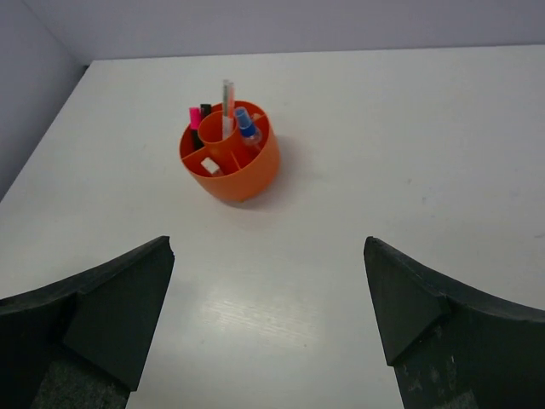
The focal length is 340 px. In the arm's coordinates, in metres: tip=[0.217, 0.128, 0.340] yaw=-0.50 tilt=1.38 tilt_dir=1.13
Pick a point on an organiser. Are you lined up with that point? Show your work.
Organiser: pixel (249, 175)
Spot straight below the gripper: (341, 337)
Gap right in the picture ~ -0.107 m
Gap up in the picture ~ 0.210 m
Picture right, in the arm's axes = (cos(yaw), sin(yaw)) = (cos(-0.50), sin(-0.50)) = (0.878, -0.479)
Picture up, in the arm's axes = (-sin(yaw), cos(yaw)) = (0.479, 0.878)
Move = gap right * picture right + gap up * picture up = -0.107 * (0.878, -0.479) + 0.210 * (0.479, 0.878) = (0.007, 0.236) m
Goal = tip + move = (0.217, 0.128) + (0.007, 0.236) = (0.224, 0.364) m
Length of the move = sqrt(0.007**2 + 0.236**2) = 0.236 m
Lined up (within 0.02 m)? 0.236 >= 0.02, so no
